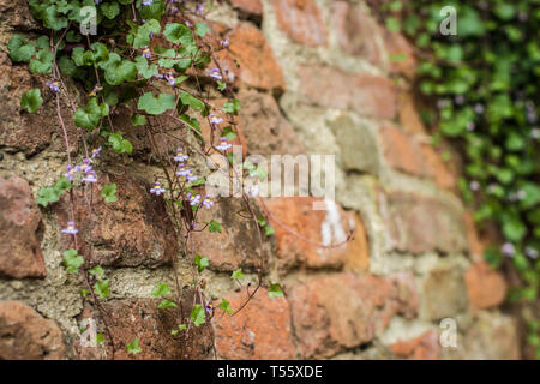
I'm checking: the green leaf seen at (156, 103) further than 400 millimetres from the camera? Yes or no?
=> yes
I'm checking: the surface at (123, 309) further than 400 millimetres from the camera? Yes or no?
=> yes
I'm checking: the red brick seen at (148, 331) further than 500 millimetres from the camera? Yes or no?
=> yes
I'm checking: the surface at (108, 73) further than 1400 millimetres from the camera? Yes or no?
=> no
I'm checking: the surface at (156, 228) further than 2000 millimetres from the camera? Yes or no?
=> no
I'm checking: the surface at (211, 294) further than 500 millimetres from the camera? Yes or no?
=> yes
